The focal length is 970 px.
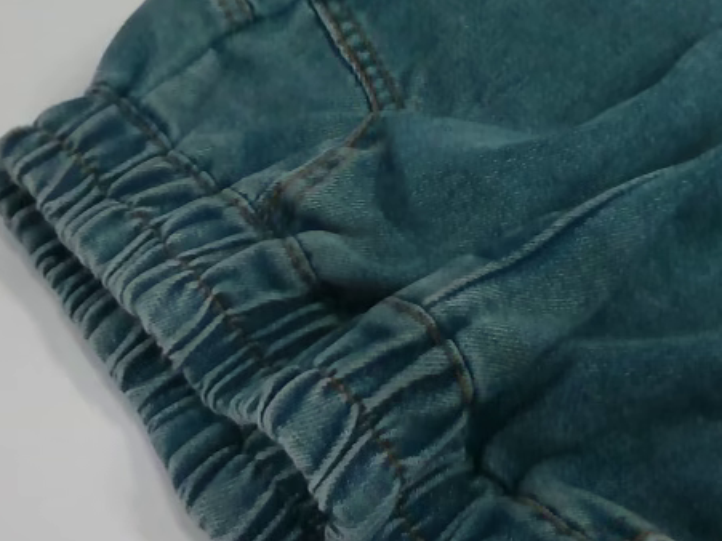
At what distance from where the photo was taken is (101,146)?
0.264 meters

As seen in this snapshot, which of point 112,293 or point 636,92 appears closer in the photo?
point 112,293

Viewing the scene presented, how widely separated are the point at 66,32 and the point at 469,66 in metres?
0.134

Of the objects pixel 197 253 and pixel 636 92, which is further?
pixel 636 92

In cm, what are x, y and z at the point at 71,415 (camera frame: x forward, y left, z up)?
(23.2, 7.0, -3.5)

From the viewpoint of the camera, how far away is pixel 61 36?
32.4 cm

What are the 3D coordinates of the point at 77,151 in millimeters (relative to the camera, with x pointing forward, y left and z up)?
(261, 76, 32)

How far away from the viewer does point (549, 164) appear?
25.4cm

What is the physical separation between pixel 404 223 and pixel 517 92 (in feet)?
0.237

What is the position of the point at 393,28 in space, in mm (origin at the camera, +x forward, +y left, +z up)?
(309, -10, 76)

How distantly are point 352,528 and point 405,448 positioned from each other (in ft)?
0.065

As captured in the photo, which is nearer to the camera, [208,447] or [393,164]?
[208,447]

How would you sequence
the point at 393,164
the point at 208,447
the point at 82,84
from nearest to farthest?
the point at 208,447 < the point at 393,164 < the point at 82,84

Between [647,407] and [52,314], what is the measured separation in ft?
0.489

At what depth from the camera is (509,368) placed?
0.711 ft

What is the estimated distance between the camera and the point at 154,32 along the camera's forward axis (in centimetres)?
29.1

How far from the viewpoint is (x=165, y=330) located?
0.750ft

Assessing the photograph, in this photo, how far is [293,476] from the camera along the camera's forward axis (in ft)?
0.685

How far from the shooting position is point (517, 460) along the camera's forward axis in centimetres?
21.9

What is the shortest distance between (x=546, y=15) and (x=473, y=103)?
4.1 centimetres

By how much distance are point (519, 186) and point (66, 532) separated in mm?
137

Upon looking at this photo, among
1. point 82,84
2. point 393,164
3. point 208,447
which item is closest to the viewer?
point 208,447

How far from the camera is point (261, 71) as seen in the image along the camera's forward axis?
0.293 metres
